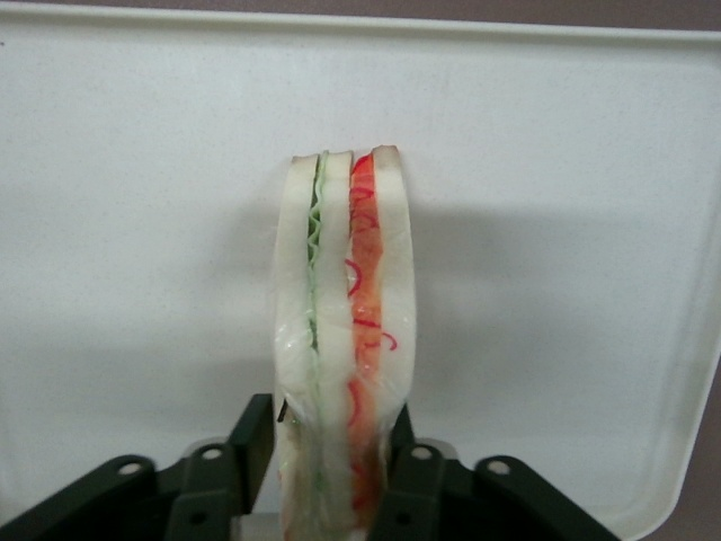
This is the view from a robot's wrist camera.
The lateral shift required before the jaws line up with the sandwich at x=344, y=338 is 6 millimeters to the right.
As far as I can tell, the sandwich at x=344, y=338 is 131 millimeters from the camera.
The vertical component of the sandwich at x=344, y=338's offset from the gripper axis, in the wrist image, is 39 millimeters up.
